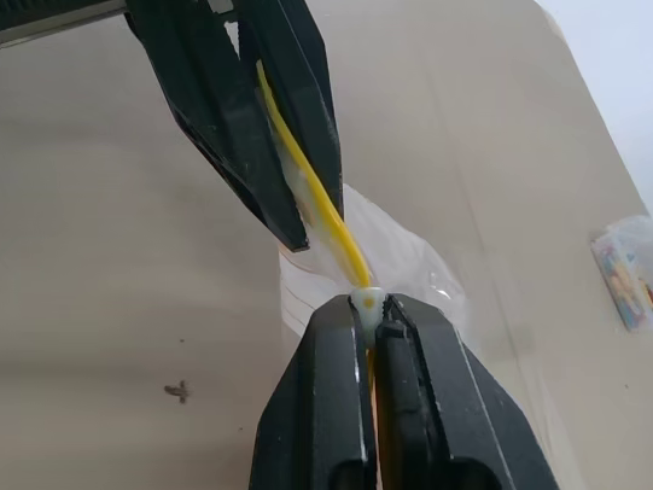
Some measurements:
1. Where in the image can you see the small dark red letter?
I can't spot any small dark red letter.
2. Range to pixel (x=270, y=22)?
That's 111 millimeters.
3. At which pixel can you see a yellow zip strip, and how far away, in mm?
(x=333, y=219), 103 millimeters
